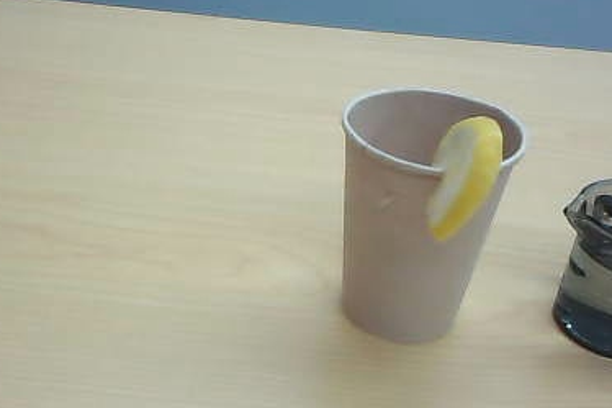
the paper cup end-to-end length (cm) ... 10.9
width across the paper cup (cm) ... 5.9
